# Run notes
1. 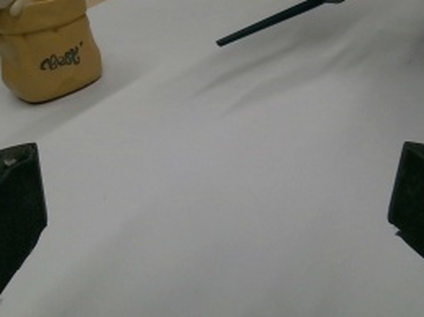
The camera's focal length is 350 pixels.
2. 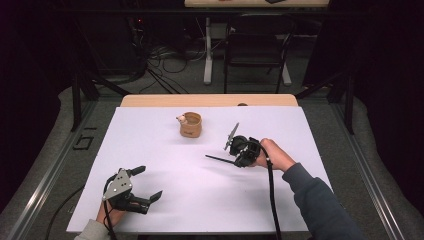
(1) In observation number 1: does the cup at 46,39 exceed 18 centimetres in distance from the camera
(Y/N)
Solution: Y.
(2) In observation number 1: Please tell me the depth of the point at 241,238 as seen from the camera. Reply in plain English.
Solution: 18 centimetres, roughly.
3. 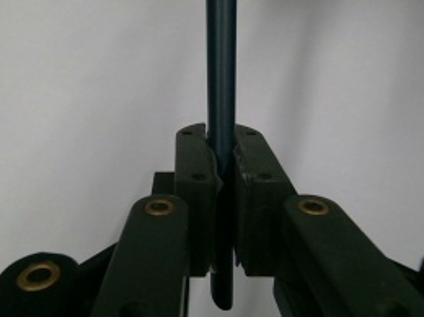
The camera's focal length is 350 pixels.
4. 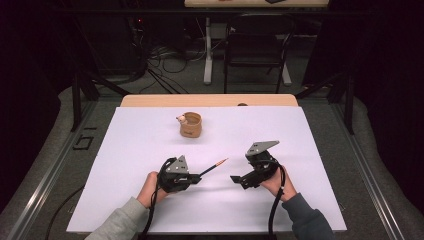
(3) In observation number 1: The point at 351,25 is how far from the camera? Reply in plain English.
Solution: I'd estimate 38 centimetres.
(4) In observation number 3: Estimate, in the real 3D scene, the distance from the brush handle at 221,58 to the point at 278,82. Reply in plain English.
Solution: Somewhere around 10 centimetres.
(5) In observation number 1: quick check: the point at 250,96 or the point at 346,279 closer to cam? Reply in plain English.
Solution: The point at 346,279 is closer to the camera.
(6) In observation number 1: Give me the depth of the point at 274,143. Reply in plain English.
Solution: I'd estimate 24 centimetres.
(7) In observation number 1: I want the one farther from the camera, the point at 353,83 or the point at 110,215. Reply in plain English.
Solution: Probably the point at 353,83.
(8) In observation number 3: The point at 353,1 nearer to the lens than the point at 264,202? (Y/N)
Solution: N.
